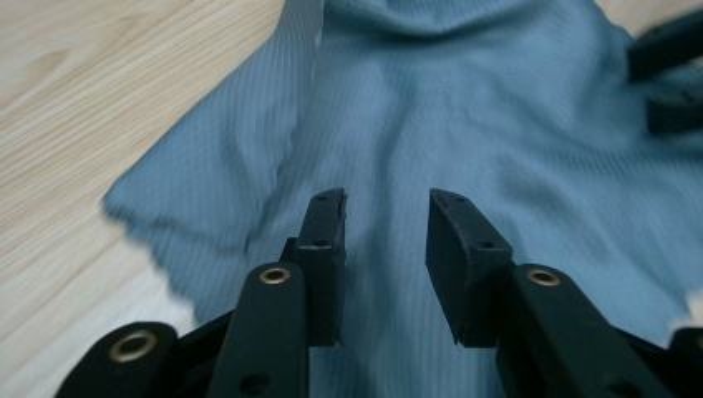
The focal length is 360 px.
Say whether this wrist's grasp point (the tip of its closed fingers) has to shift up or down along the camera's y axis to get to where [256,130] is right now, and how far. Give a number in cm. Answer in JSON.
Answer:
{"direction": "up", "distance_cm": 3.3}

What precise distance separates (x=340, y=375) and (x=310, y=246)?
4.4 cm

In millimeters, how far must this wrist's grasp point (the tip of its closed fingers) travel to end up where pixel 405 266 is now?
16

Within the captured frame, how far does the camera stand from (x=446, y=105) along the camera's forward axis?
0.155 meters

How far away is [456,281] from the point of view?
0.079 metres

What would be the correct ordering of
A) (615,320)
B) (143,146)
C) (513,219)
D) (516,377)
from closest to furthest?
(516,377), (615,320), (513,219), (143,146)

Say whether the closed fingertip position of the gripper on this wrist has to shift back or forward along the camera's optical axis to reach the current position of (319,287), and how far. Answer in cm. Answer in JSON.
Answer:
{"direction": "back", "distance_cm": 3.7}

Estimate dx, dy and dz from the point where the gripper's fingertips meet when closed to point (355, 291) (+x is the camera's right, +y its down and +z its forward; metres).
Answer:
(-0.009, 0.020, -0.008)

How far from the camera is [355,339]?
9.9 cm

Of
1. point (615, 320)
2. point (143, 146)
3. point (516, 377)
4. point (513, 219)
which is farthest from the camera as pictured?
point (143, 146)

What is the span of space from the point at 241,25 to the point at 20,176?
110 millimetres

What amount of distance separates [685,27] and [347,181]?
0.504 feet

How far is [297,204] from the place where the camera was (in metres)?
0.118

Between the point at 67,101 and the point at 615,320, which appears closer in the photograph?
the point at 615,320

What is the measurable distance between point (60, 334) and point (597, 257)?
6.94 inches

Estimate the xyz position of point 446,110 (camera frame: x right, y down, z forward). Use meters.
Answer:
(0.042, -0.038, 0.154)

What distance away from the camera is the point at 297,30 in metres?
0.163

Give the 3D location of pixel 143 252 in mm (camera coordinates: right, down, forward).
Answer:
(-72, 19, 125)

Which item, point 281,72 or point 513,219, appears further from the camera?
point 281,72

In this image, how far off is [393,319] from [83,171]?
128mm

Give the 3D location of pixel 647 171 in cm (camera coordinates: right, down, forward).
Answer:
(12.1, -1.1, 14.4)

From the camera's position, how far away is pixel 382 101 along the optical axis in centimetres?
15.1

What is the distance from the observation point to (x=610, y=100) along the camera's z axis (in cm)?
16.3

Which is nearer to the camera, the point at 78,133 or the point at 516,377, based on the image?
the point at 516,377

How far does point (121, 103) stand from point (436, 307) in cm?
14.8

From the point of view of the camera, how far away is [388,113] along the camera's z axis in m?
0.149

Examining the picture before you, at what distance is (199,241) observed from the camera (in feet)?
0.417
